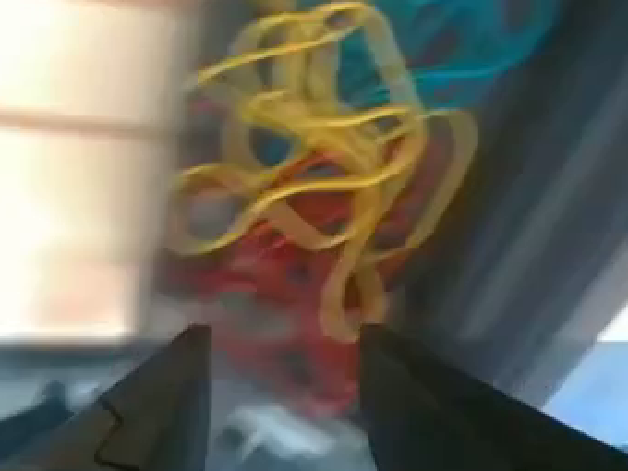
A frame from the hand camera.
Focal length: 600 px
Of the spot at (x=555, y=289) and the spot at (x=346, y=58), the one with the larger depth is the spot at (x=555, y=289).
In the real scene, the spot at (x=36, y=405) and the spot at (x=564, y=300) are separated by 9.9 inches, point to point.
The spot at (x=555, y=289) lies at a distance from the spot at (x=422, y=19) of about 6.1 inches.
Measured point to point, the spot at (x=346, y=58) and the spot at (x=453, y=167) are 3.0 inches apart.
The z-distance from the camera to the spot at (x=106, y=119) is 7.5 inches.
